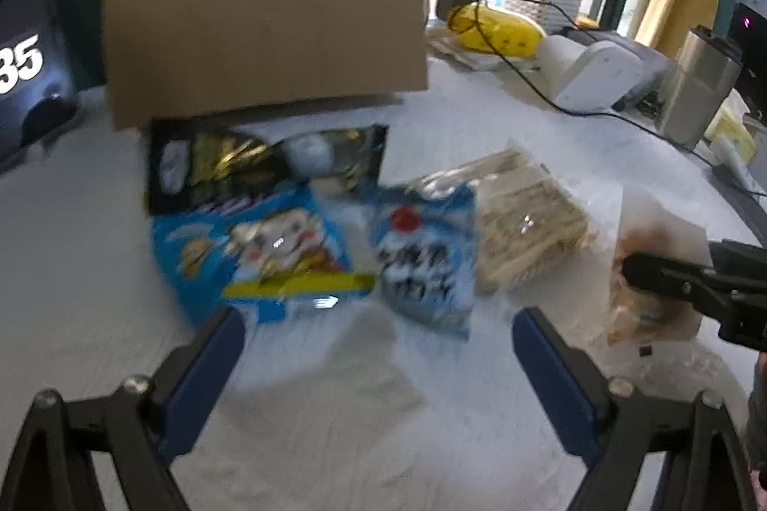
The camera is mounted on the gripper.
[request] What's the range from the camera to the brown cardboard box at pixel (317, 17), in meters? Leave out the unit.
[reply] 0.245
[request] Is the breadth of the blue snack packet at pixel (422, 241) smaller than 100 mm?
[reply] Yep
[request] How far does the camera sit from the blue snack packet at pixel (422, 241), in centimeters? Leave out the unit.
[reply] 15.5
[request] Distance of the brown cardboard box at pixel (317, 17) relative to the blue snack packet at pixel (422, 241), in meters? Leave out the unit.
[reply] 0.196
